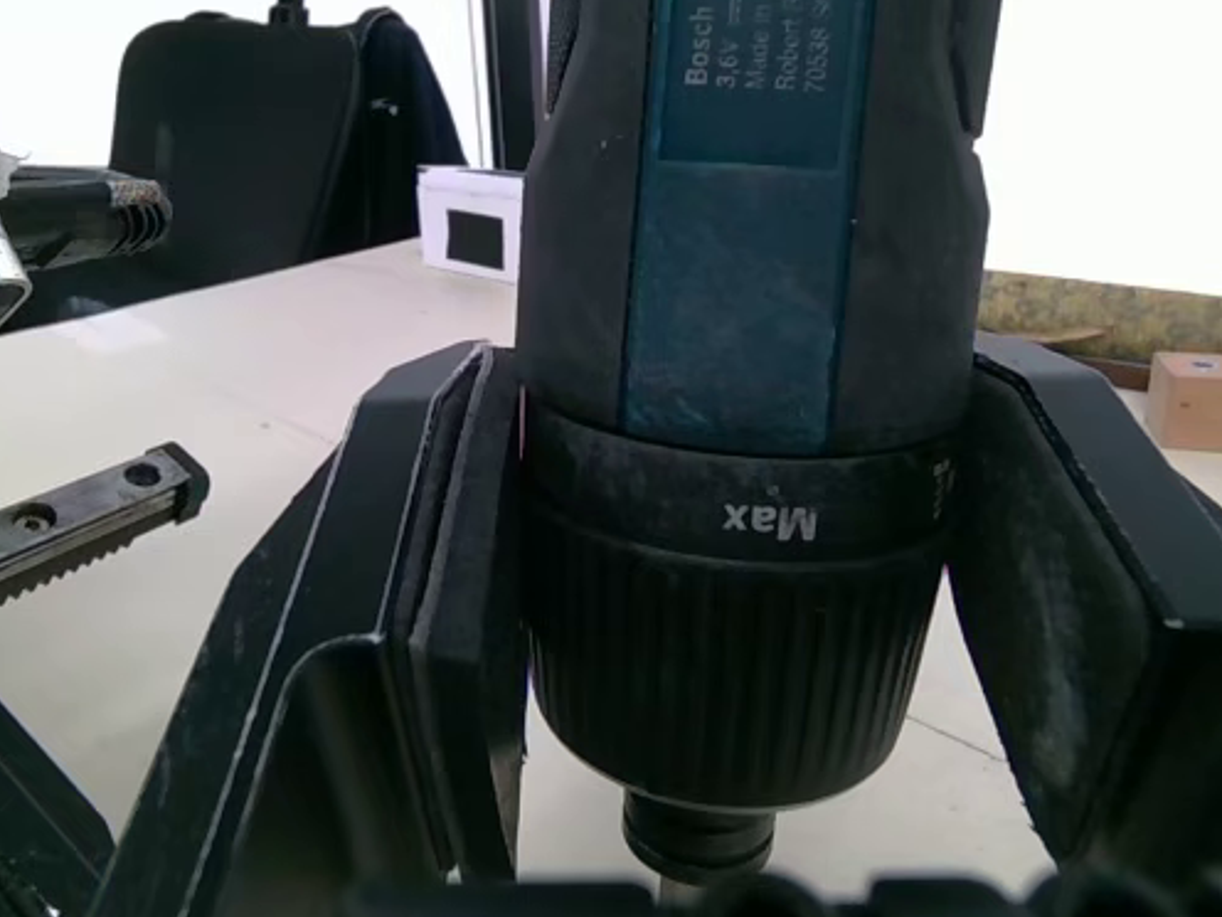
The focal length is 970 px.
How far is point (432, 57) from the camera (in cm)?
94.9
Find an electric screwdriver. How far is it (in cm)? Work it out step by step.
Pixel: (755, 213)
Opposite edges: (520, 284), (971, 325)
Apparent size = sqrt((971 - 520)^2 + (325 - 284)^2) = 453 px
Physical size ≈ 3.6 cm
Depth = focal length * physical size / apparent size = 970 * 3.6 / 453 = 7.7 cm
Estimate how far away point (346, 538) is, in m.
0.06
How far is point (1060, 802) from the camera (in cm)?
6.7
